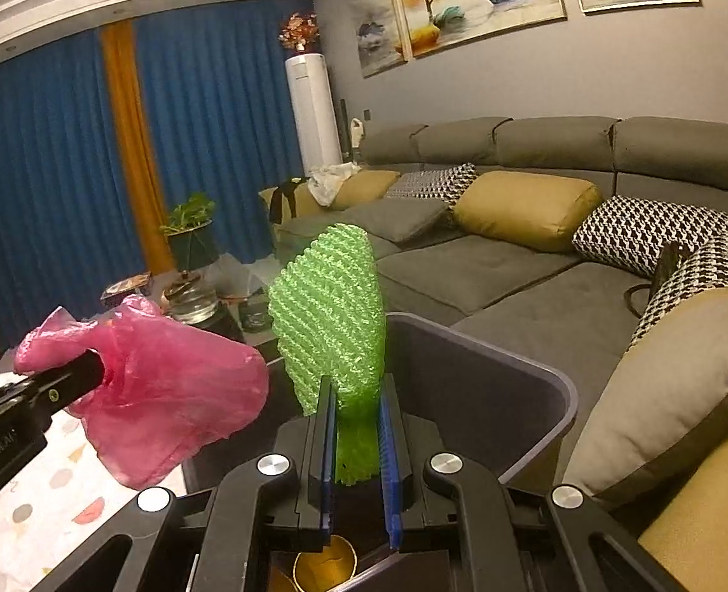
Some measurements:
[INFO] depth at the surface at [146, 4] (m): 2.17
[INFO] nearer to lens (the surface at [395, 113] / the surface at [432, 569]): surface at [432, 569]
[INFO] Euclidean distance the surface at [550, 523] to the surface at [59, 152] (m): 3.58
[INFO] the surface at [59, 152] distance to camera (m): 2.32
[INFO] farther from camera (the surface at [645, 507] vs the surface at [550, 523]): surface at [645, 507]
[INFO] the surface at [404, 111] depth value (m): 2.64
